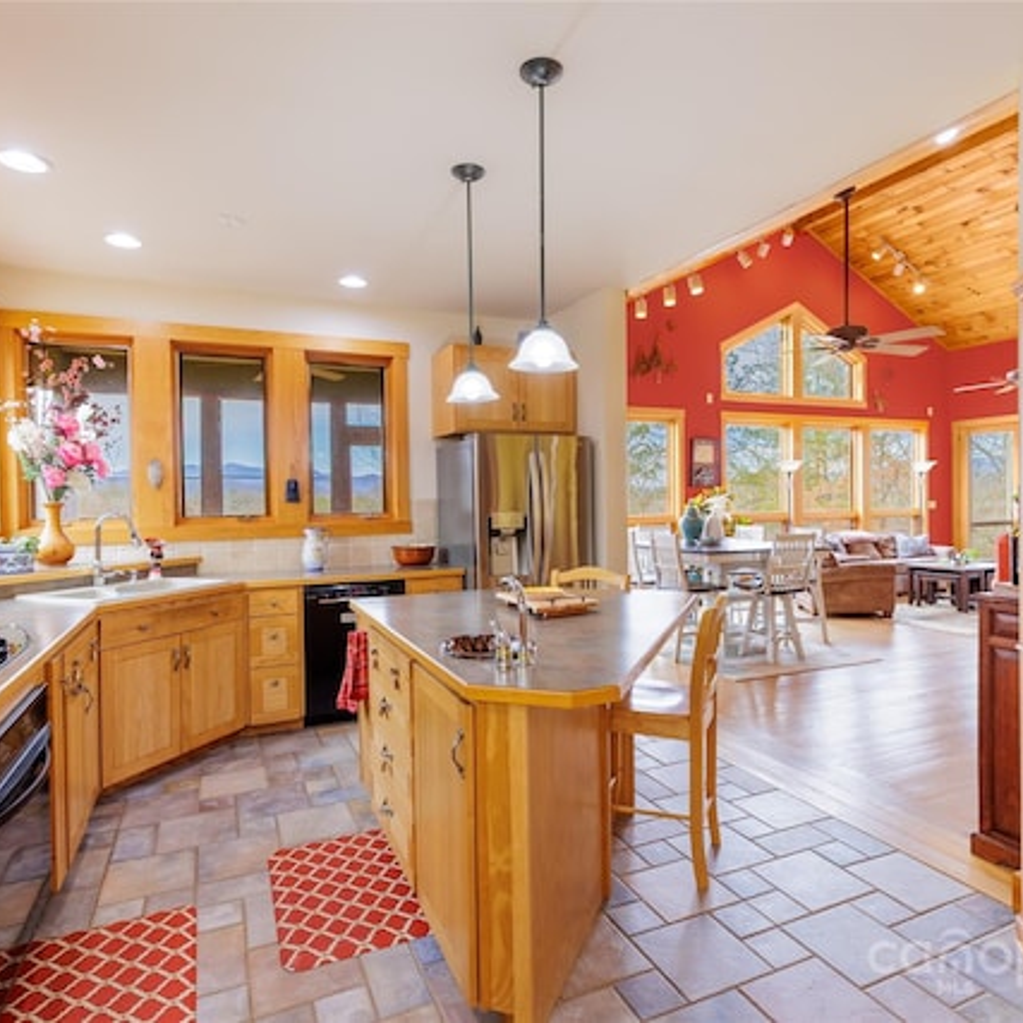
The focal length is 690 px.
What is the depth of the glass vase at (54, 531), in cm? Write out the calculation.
Opposite edges: (60, 501), (51, 566)
Physical size ≈ 33.6 cm
Size in pixels = √((60 − 51)² + (566 − 501)²) = 66 px
Depth = focal length × physical size / size in pixels = 690 × 33.6 / 66 = 351.3 cm
